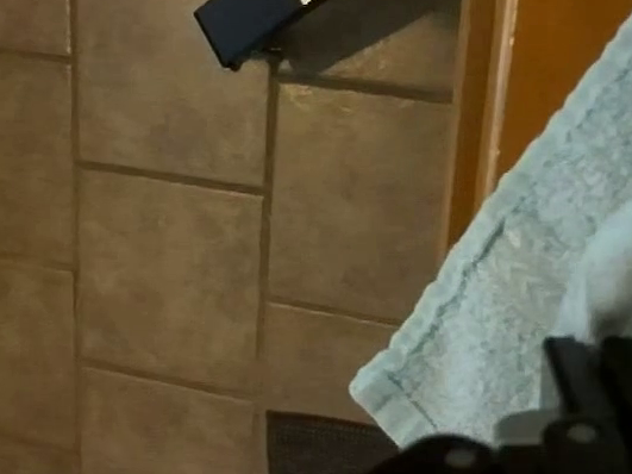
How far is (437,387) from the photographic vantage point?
0.786 feet

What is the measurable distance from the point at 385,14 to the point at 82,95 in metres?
0.482

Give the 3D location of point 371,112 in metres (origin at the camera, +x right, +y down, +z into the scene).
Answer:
(0.079, -0.170, 1.207)

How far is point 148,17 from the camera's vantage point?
4.272 feet

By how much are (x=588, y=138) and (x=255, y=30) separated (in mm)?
929

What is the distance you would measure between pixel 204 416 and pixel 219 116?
1.550 ft

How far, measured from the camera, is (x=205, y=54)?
1.281 metres

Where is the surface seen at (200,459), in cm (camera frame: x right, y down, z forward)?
(-18.3, 35.8, 142.5)

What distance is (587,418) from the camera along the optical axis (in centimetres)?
12.5

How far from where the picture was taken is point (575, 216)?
21.1 cm

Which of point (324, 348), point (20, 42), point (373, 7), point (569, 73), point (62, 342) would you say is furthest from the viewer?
point (62, 342)

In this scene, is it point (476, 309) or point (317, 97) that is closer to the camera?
point (476, 309)

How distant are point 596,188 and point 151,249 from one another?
1216 mm

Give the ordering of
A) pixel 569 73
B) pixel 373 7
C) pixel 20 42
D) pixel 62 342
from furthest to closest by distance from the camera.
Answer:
pixel 62 342 → pixel 20 42 → pixel 373 7 → pixel 569 73

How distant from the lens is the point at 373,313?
125.8cm

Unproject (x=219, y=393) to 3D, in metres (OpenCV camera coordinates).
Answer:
(-0.148, 0.246, 1.387)

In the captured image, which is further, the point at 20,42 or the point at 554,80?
the point at 20,42

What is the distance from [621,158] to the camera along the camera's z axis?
203 mm

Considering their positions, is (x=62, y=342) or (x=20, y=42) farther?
(x=62, y=342)

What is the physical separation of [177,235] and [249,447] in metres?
0.348

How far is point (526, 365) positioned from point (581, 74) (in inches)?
2.98

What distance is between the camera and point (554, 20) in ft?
0.692

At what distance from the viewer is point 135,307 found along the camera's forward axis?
1414 millimetres
